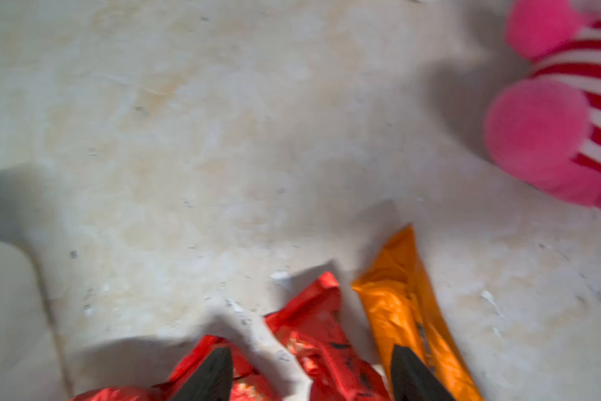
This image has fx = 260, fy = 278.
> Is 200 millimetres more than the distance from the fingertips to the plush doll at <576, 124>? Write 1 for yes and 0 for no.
1
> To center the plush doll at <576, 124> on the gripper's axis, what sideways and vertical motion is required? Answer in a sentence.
The in-plane displacement from the gripper axis to the plush doll at <576, 124> amounts to 128 millimetres to the right and 69 millimetres up.
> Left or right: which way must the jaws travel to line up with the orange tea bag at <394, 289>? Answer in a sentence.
With the gripper as reference, the orange tea bag at <394, 289> sits to the right.
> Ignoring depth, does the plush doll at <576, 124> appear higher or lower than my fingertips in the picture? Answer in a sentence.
In the picture, the plush doll at <576, 124> appears higher than the fingertips.
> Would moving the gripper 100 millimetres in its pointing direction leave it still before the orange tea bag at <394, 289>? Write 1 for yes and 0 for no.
0
